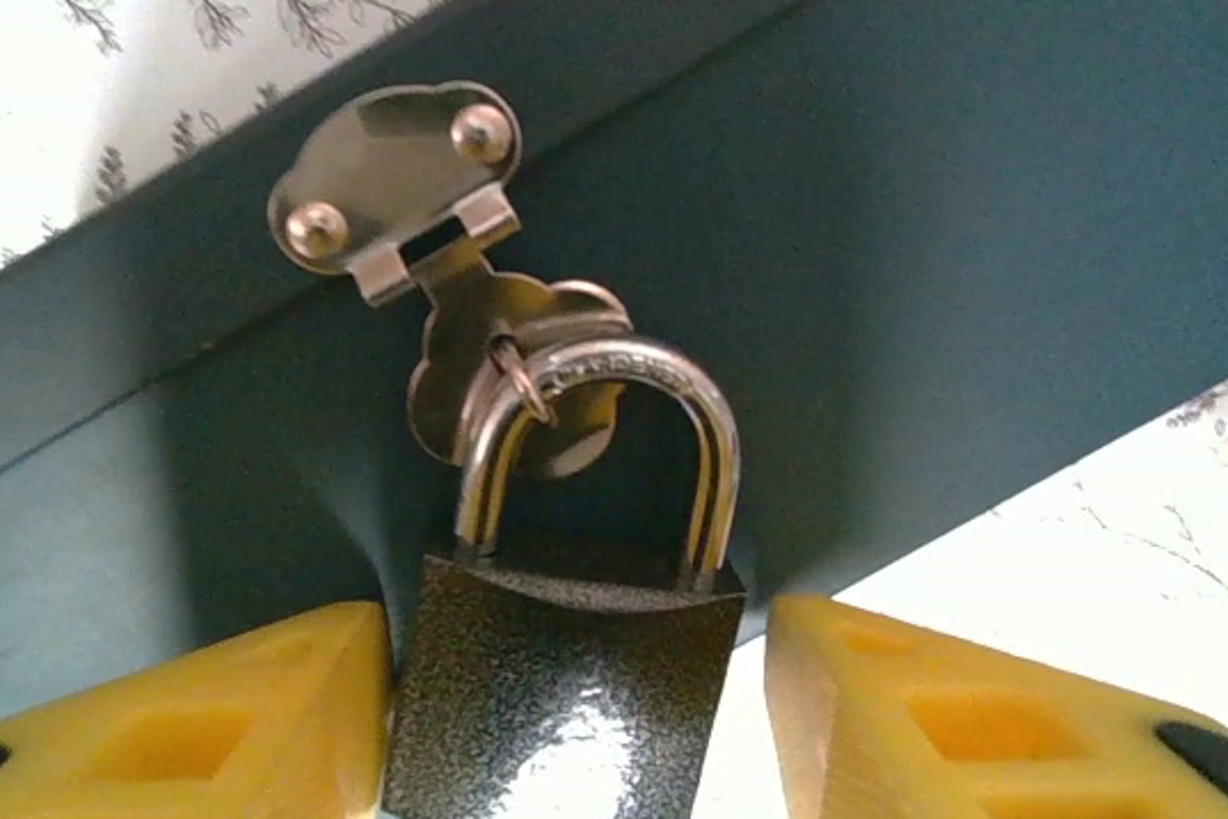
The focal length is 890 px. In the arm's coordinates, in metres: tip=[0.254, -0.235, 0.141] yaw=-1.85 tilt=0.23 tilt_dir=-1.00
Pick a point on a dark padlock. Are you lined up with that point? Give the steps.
Dark padlock: at (565, 664)
Where the gripper would land: (578, 636)
Offset right in the image ≈ -0.003 m
Offset up in the image ≈ 0.005 m, ignoring height (the point only appears below the landing spot because of the viewpoint)
Image right, in the arm's axes = (cos(yaw), sin(yaw)) = (cos(-1.85), sin(-1.85)) = (-0.276, -0.961)
Image up, in the arm's axes = (-sin(yaw), cos(yaw)) = (0.961, -0.276)
Move = offset right × image right + offset up × image up = -0.003 × (-0.276, -0.961) + 0.005 × (0.961, -0.276) = (0.006, 0.002) m
Goal = tip + move = (0.254, -0.235) + (0.006, 0.002) = (0.260, -0.233) m
Distance to move = √(0.006² + 0.002²) = 0.006 m
Lined up (within 0.02 m)? 0.006 < 0.02, so yes
